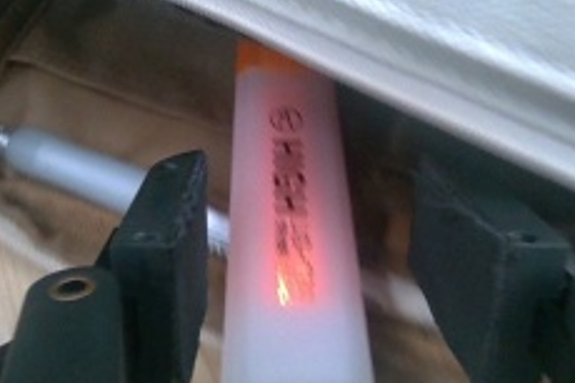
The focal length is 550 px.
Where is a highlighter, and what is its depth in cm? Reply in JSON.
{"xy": [296, 359], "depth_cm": 9.4}
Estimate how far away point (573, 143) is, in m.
0.076
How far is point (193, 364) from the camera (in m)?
0.079
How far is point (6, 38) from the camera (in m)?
0.158
